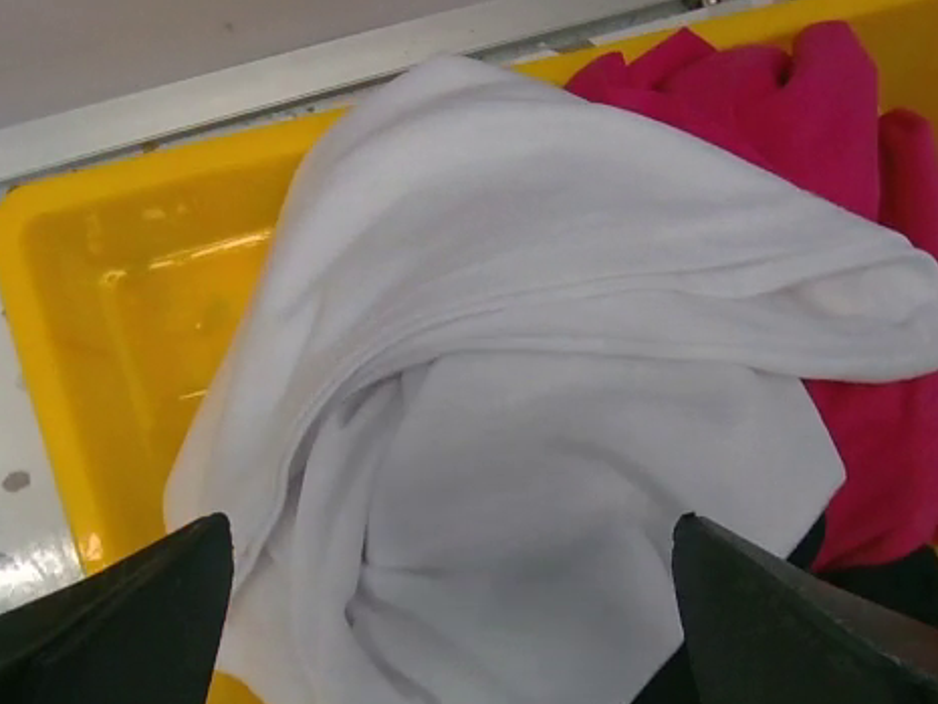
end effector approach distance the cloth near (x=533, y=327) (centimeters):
5.9
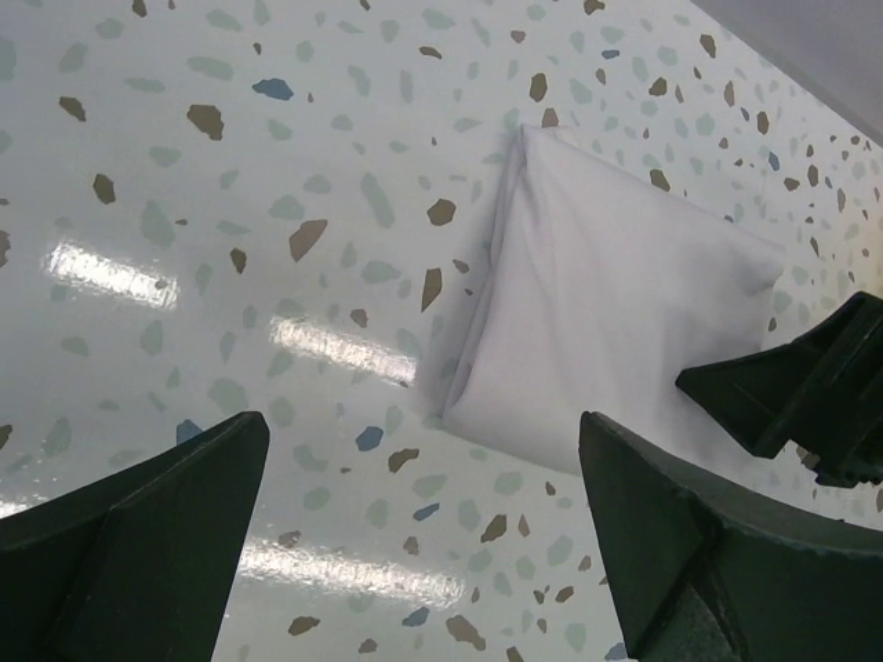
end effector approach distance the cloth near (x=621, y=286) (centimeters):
18.2
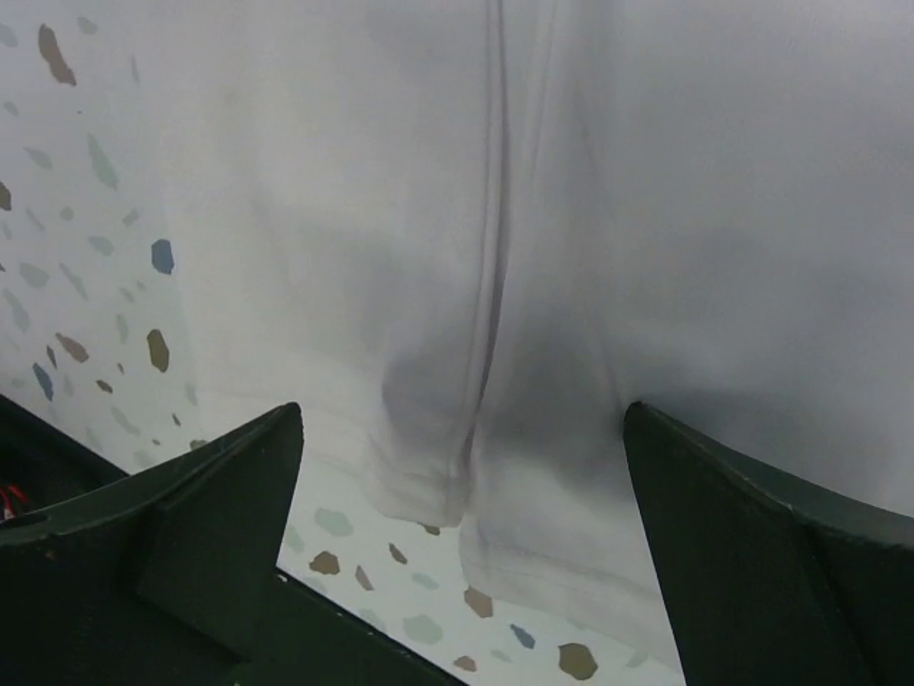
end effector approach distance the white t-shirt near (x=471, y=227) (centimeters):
3.8
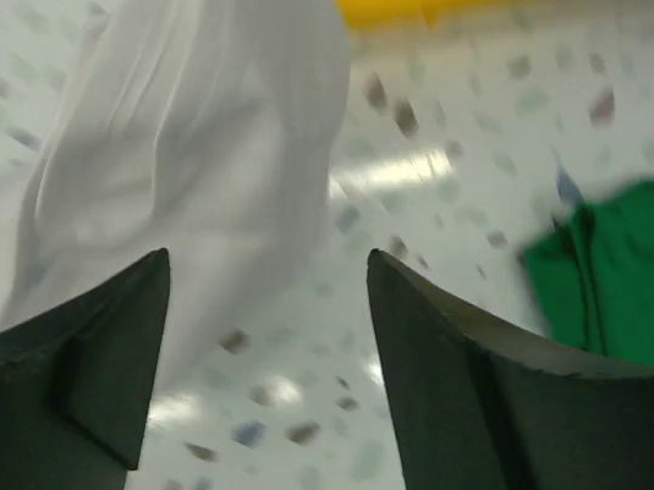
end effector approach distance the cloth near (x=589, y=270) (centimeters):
5.3
